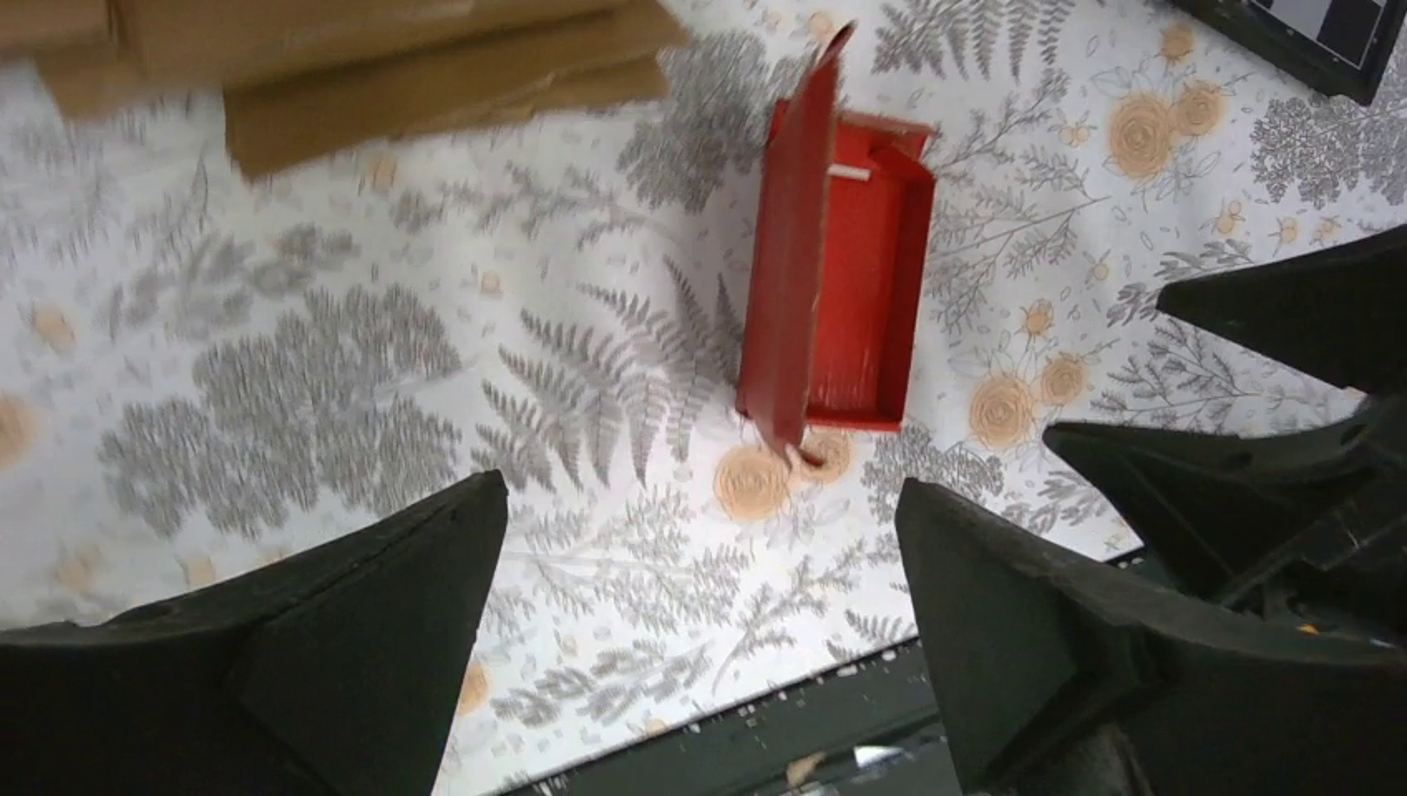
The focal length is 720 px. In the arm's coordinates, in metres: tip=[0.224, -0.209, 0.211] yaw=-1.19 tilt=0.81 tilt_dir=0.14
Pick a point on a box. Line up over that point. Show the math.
Box: pixel (301, 116)
Spot straight below the gripper: (600, 407)
Error right in the image ≈ -0.116 m
Error up in the image ≈ 0.117 m
Image right, in the arm's axes = (cos(yaw), sin(yaw)) = (cos(-1.19), sin(-1.19)) = (0.372, -0.928)
Image up, in the arm's axes = (-sin(yaw), cos(yaw)) = (0.928, 0.372)
Move = error right × image right + error up × image up = -0.116 × (0.372, -0.928) + 0.117 × (0.928, 0.372) = (0.065, 0.151) m
Target = tip + move = (0.224, -0.209) + (0.065, 0.151) = (0.289, -0.058) m
Distance to move = √(0.065² + 0.151²) = 0.164 m
Lined up before moving (within 0.02 m)? 0.164 ≥ 0.02, so no
